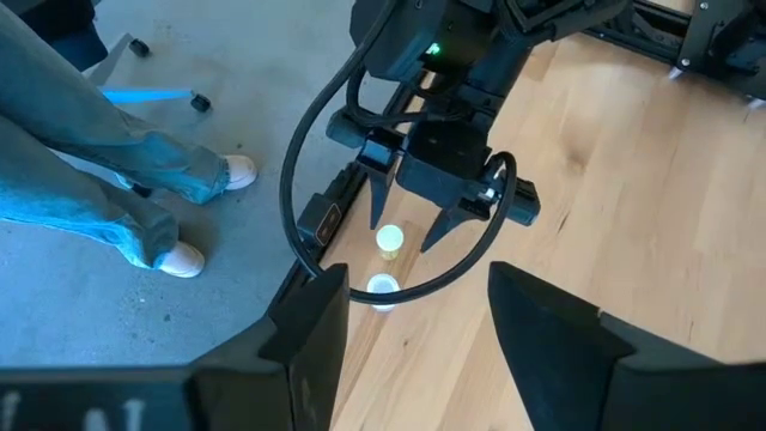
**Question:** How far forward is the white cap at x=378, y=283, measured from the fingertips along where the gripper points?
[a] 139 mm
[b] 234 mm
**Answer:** b

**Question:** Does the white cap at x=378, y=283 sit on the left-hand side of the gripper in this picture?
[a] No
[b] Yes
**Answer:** b

